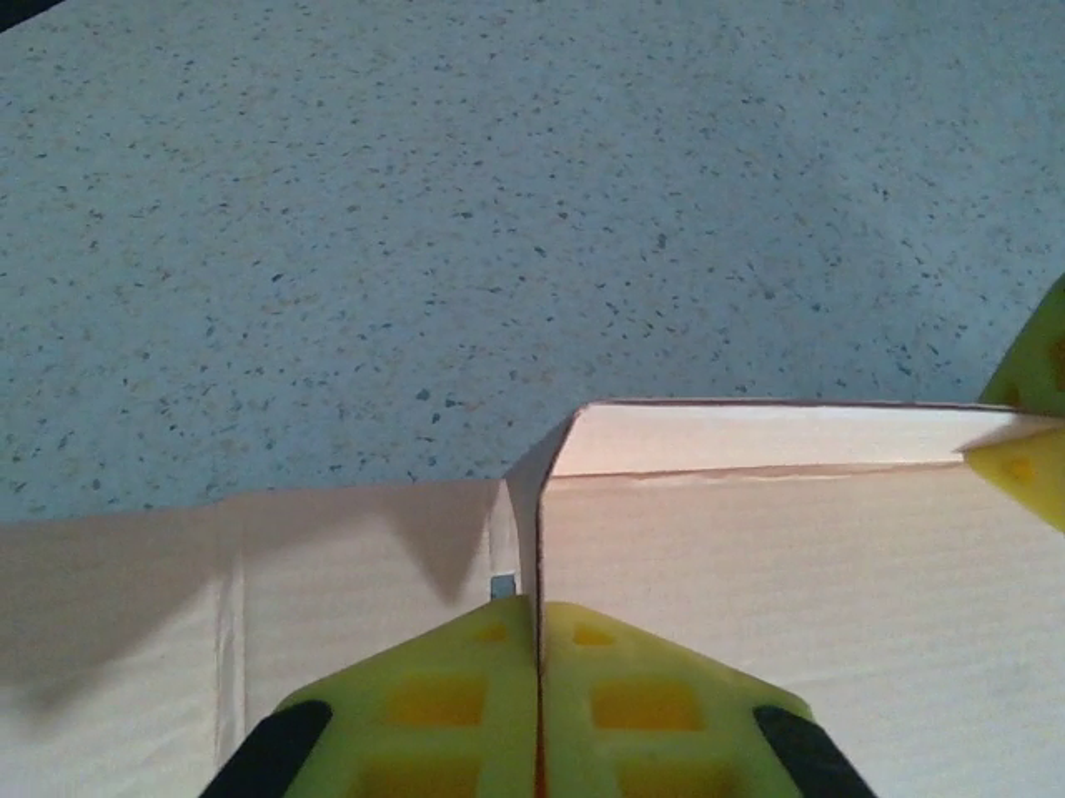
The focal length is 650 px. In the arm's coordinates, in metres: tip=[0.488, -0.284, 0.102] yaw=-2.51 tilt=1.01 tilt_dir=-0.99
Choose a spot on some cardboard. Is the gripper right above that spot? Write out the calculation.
Cardboard: pixel (819, 547)
Going straight down, the gripper lands at: (517, 698)
Error right in the picture ≈ 0.069 m
Error up in the picture ≈ 0.030 m
Picture right, in the arm's axes = (cos(yaw), sin(yaw)) = (cos(-2.51), sin(-2.51)) = (-0.807, -0.590)
Picture up, in the arm's axes = (-sin(yaw), cos(yaw)) = (0.590, -0.807)
Move = error right × picture right + error up × picture up = 0.069 × (-0.807, -0.590) + 0.030 × (0.590, -0.807) = (-0.038, -0.065) m
Goal = tip + move = (0.488, -0.284) + (-0.038, -0.065) = (0.450, -0.349) m
Length of the move = √((-0.038)² + (-0.065)²) = 0.075 m
Lined up (within 0.02 m)? 0.075 ≥ 0.02, so no
